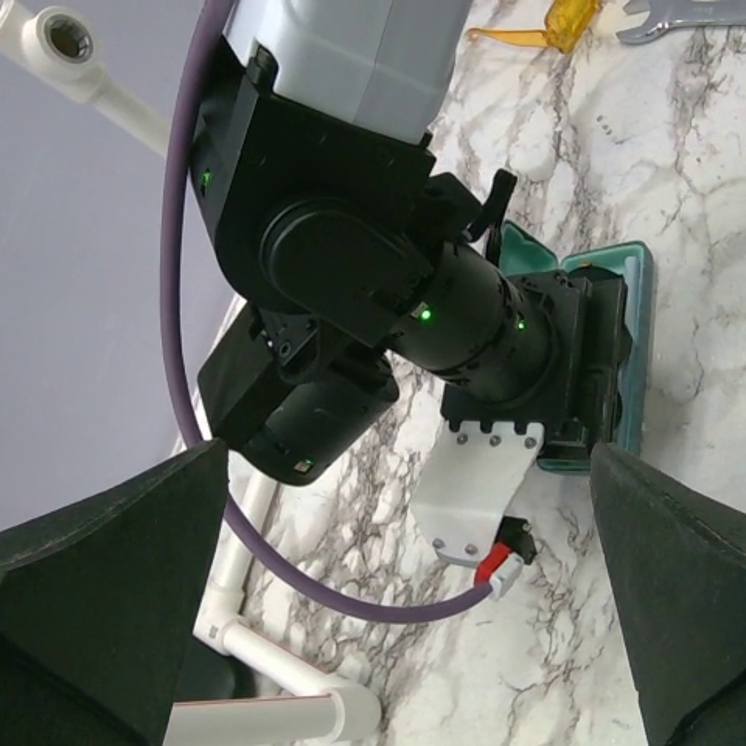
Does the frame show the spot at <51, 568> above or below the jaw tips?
below
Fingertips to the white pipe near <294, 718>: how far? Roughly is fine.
~307 millimeters
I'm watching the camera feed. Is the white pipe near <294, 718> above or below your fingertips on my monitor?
below
